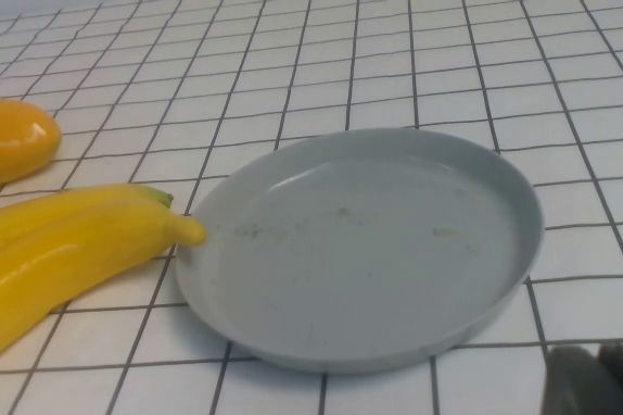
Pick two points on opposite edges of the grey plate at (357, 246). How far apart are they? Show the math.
Physical size ≈ 18.6 cm
Edges: (178, 282), (543, 221)
Size in pixels = √((543 − 178)² + (282 − 221)²) = 370 px
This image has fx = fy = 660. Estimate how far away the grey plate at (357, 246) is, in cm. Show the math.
Distance = focal length × physical size ÷ size in pixels = 660 × 18.6 ÷ 370 = 33.2 cm
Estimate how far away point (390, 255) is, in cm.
34.7
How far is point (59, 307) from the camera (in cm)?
36.0
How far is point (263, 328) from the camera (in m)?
0.322
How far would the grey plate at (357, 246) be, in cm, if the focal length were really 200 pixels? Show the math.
Distance = focal length × physical size ÷ size in pixels = 200 × 18.6 ÷ 370 = 10.1 cm
